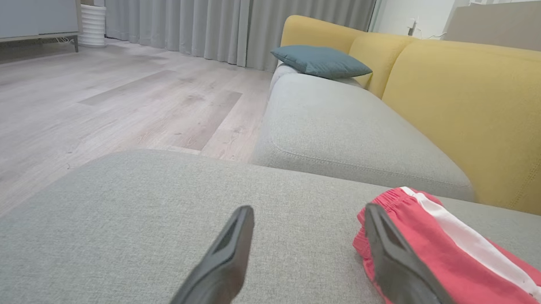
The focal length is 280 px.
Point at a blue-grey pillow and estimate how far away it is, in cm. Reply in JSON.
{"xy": [323, 62], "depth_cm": 160.5}
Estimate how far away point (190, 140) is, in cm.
132.1
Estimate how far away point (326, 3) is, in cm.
322.9
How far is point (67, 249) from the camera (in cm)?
23.8
